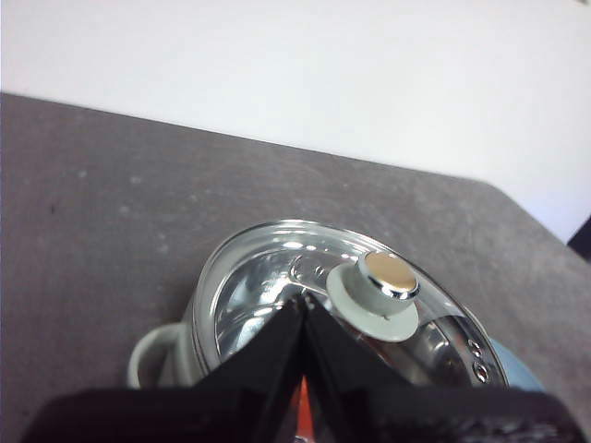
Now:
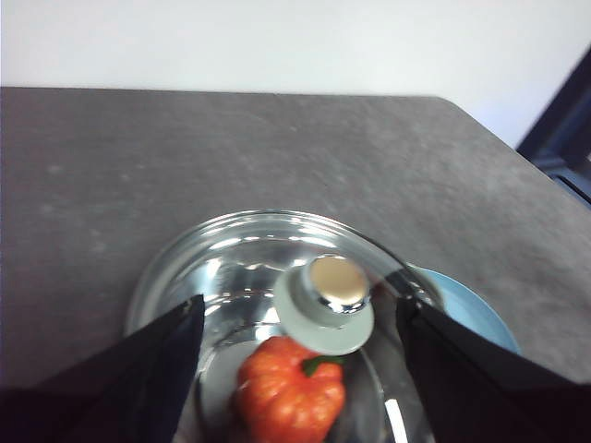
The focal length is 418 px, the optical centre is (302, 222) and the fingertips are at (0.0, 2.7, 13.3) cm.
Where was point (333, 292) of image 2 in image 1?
[385, 279]
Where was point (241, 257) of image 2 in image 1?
[296, 265]
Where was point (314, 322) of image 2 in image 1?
[365, 308]
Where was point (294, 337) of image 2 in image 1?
[346, 319]
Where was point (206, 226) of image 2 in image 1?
[272, 226]
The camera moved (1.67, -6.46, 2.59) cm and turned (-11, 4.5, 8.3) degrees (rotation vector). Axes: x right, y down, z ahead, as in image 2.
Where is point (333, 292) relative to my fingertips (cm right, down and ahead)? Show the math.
Same point in image 1: (385, 279)
Lens distortion: small
With the camera's turn undone = (385, 279) rotated by (11, -4.5, -8.3) degrees = (352, 188)
Disparity in y = 188 - 292 = -104 px
Pixels from centre = 188 - 222 = -34 px
Depth = (focal length * move down - pixels from centre * move ahead) / disparity = (418 * (-6.46) - (-34) * 2.59) / (-104) = (-2700.28 - (-88.06)) / (-104) = -2612.22 / (-104) = 25.1 cm
Right of the camera = (x - centre x) * depth / focal length = (333 - 302) * 25.1 / 418 = 1.9 cm
Down from the camera = (y - centre y) * depth / focal length = (292 - 222) * 25.1 / 418 = 4.2 cm
Offset = (right, down, depth) - fingertips = (1.9, 4.2, 25.1) - (0.0, 2.7, 13.3) = (1.9, 1.5, 11.8) cm
Would closing now pinch that exact spot? no
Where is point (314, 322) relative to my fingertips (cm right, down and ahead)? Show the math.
Same point in image 1: (365, 308)
Lens distortion: small
With the camera's turn undone = (365, 308) rotated by (11, -4.5, -8.3) degrees = (337, 219)
Disparity in y = 219 - 322 = -103 px
Pixels from centre = 219 - 222 = -3 px
Depth = (focal length * move down - pixels from centre * move ahead) / disparity = (418 * (-6.46) - (-3) * 2.59) / (-103) = (-2700.28 - (-7.77)) / (-103) = -2692.51 / (-103) = 26.1 cm
Right of the camera = (x - centre x) * depth / focal length = (314 - 302) * 26.1 / 418 = 0.7 cm
Down from the camera = (y - centre y) * depth / focal length = (322 - 222) * 26.1 / 418 = 6.2 cm
Offset = (right, down, depth) - fingertips = (0.7, 6.2, 26.1) - (0.0, 2.7, 13.3) = (0.7, 3.5, 12.8) cm
Would closing now pinch that exact spot? no
